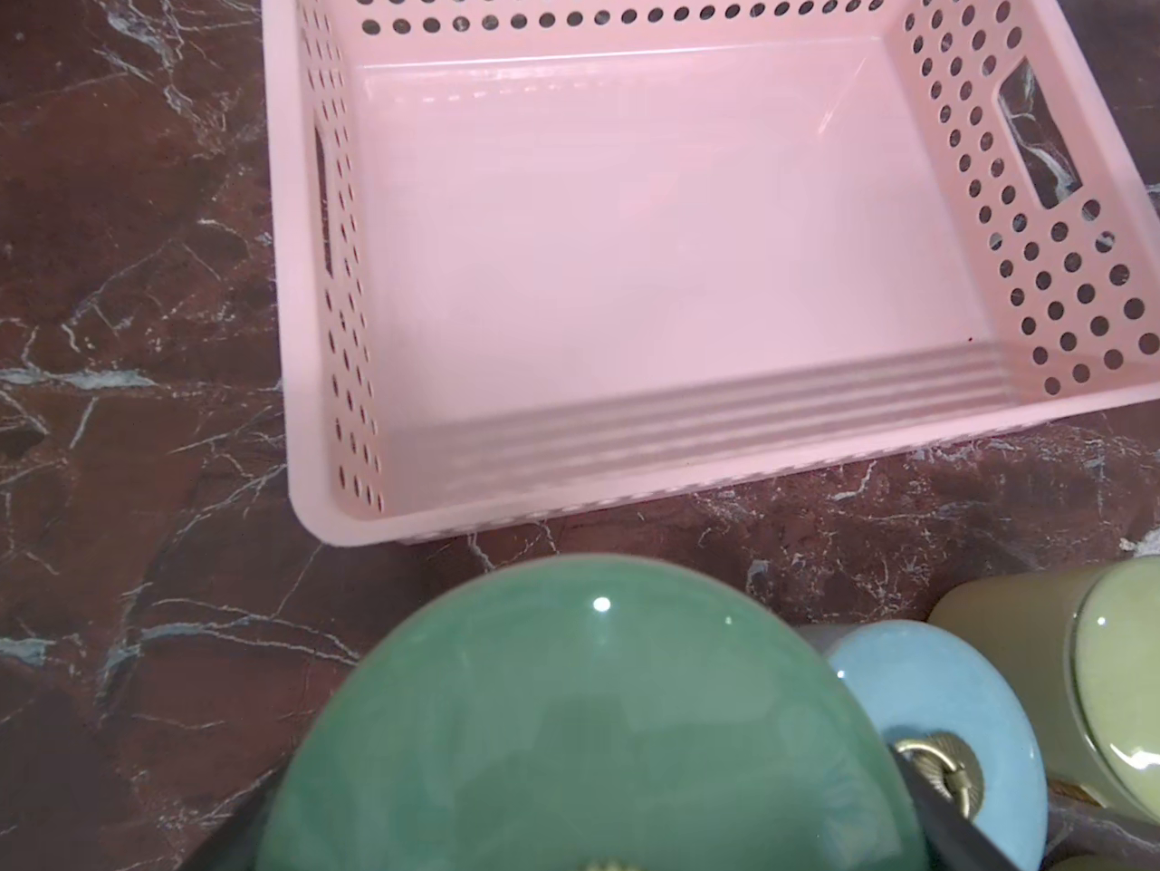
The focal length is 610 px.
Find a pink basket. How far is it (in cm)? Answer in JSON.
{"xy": [691, 214], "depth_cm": 31.9}
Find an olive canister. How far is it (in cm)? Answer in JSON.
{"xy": [1149, 667], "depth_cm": 18.8}
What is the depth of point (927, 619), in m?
0.28
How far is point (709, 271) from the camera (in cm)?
31.1
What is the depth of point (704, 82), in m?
0.34
